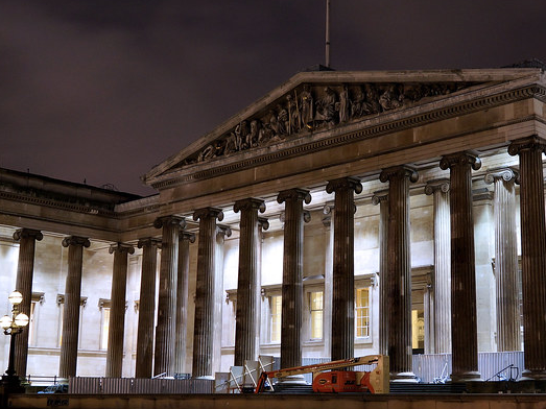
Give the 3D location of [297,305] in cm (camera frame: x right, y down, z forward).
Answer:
(110, 455, 3753)

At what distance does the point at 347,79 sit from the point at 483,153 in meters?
7.47

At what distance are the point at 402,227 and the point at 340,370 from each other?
7.95 meters

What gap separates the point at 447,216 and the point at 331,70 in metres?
8.53

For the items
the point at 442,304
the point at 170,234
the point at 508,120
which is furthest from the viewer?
the point at 170,234

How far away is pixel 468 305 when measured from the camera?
3063 cm

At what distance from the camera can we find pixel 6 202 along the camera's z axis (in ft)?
159

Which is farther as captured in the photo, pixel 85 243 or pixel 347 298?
pixel 85 243

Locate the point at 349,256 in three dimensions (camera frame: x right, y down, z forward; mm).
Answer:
(3257, 2202, 35315)

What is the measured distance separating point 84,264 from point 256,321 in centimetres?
2163

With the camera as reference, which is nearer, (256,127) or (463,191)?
(463,191)

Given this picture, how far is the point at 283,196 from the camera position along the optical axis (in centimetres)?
3914

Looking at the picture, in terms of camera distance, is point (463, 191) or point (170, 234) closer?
point (463, 191)

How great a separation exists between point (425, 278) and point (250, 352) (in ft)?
31.2

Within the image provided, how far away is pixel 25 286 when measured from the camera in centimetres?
4738

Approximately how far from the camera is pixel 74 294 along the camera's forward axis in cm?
4931

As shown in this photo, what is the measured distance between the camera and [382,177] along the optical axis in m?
35.2

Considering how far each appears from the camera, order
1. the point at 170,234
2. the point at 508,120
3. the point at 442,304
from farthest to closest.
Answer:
the point at 170,234
the point at 442,304
the point at 508,120

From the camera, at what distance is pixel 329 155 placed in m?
37.5

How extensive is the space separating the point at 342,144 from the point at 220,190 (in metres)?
8.20

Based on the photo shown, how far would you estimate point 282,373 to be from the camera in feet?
104

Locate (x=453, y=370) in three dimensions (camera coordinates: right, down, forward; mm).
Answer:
(6645, 6126, 30123)

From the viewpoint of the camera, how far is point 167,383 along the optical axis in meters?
39.2
